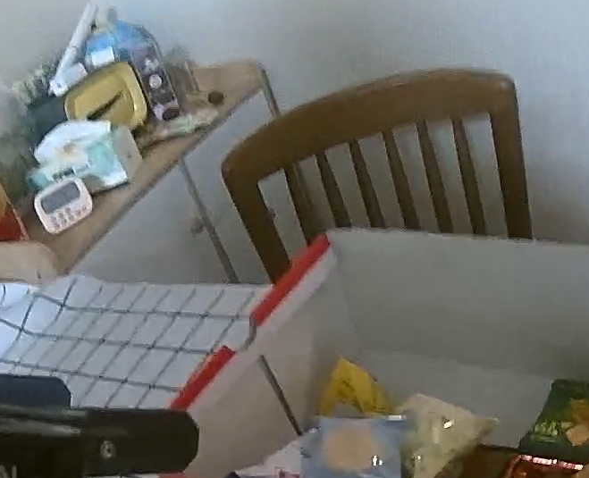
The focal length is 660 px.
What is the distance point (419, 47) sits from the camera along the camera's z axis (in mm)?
1098

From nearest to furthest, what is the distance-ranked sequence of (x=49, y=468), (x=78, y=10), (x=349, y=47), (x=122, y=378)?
1. (x=49, y=468)
2. (x=122, y=378)
3. (x=349, y=47)
4. (x=78, y=10)

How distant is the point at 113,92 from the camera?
3.679ft

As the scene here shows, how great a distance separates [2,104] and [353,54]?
24.15 inches

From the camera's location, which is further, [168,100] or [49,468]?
[168,100]

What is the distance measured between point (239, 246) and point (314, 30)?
15.93 inches

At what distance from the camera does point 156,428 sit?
0.178m

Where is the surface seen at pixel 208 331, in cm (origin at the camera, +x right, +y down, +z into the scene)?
(-8.1, 8.4, 61.7)

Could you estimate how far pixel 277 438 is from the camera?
0.439 m

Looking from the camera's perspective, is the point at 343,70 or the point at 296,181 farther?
the point at 343,70

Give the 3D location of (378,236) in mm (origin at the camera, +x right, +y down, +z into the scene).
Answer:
(56, -2, 446)

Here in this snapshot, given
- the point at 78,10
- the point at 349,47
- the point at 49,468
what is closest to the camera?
the point at 49,468

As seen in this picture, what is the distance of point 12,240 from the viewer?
2.872ft

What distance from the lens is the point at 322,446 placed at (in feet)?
1.192

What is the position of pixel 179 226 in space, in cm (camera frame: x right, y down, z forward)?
(-17.8, -2.2, 101.6)

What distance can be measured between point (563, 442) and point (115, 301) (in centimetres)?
53.2

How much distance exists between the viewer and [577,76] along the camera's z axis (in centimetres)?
99.9

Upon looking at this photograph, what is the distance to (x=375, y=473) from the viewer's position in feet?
1.117

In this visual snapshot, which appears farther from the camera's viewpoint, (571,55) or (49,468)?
(571,55)

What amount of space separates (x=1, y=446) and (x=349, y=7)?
109.2 cm

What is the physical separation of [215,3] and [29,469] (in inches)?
47.09

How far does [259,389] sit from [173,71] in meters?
0.942

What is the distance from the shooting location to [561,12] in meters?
0.953
